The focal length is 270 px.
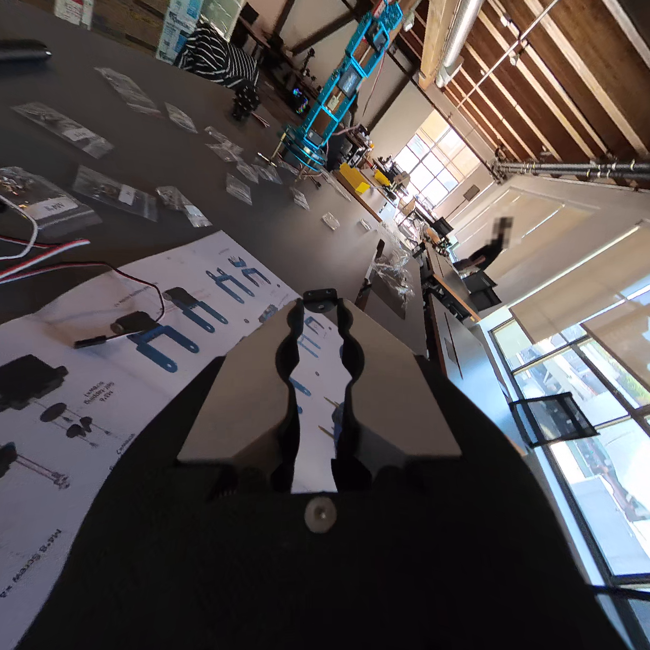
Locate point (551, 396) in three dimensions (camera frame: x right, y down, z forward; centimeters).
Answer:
(189.7, 59.9, 228.2)

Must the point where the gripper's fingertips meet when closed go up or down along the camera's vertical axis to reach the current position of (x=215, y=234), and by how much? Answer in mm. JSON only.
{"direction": "up", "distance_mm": 92}

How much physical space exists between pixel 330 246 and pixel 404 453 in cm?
49.7

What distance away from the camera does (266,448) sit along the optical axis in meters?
0.068

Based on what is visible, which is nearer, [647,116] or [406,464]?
[406,464]

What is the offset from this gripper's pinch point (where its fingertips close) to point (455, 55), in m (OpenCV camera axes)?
(2.270, -4.691, 4.598)

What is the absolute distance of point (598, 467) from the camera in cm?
262.1

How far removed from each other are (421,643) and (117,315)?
214mm

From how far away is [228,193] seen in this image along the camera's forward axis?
1.286ft

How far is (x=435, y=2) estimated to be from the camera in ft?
12.580

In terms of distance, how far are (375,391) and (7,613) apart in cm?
15.7

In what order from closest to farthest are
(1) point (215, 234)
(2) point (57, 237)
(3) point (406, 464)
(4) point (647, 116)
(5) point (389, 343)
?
(3) point (406, 464)
(5) point (389, 343)
(2) point (57, 237)
(1) point (215, 234)
(4) point (647, 116)

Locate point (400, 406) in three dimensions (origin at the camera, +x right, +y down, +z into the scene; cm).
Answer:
(2.1, 2.3, 7.6)

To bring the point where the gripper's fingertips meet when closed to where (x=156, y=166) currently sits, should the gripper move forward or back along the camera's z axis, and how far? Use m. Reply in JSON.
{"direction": "forward", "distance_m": 0.166}

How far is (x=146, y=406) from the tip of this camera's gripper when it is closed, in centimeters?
12.4

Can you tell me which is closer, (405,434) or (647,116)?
(405,434)

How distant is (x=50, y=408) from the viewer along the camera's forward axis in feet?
0.450

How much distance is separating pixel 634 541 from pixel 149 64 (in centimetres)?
388.0

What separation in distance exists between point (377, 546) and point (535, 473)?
3.550m

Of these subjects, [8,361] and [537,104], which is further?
[537,104]

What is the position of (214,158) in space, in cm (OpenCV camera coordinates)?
(-17.4, -26.1, 42.8)

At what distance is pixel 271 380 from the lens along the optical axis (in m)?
0.085

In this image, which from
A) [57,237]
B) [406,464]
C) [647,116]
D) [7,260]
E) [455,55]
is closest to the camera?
[406,464]

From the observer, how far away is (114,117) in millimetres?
323

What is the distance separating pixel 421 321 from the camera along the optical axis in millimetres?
612

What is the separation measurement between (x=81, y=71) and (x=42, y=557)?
0.501 m

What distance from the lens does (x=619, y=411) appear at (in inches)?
109.66
